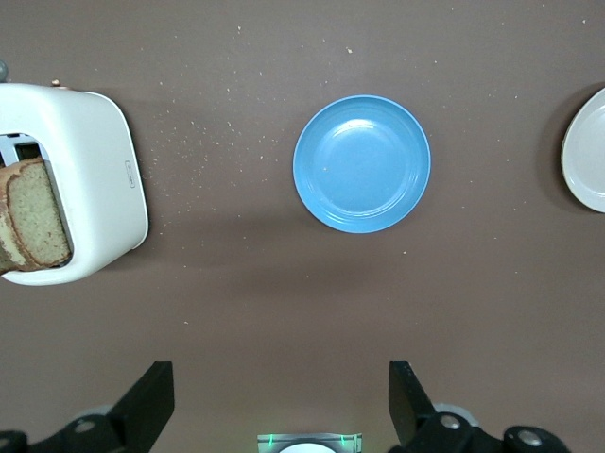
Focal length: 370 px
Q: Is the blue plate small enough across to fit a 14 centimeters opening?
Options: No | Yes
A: No
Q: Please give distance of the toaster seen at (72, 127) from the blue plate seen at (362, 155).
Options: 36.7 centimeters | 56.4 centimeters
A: 36.7 centimeters
